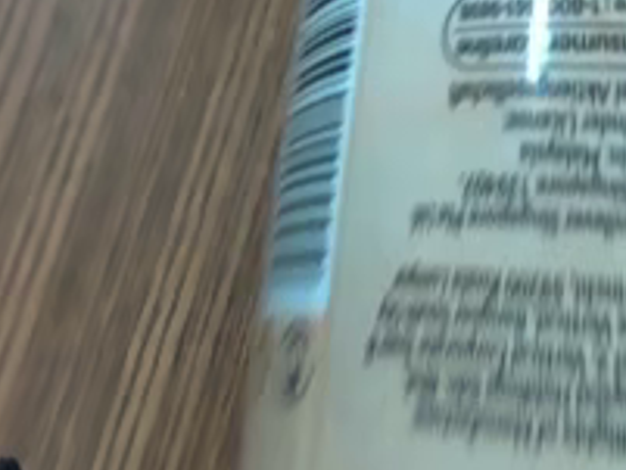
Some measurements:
measured depth of pixel column 107, row 443: 0.14 meters
pixel column 313, row 384 depth (from camera): 0.07 meters
closest between pixel column 107, row 222 and pixel column 434, row 319: Pixel column 434, row 319
pixel column 422, row 368 observed depth: 0.07 meters
nearer to lens (pixel column 484, row 138 / pixel column 172, row 135): Pixel column 484, row 138
dist pixel column 172, row 135 to pixel column 422, row 368: 0.08 meters
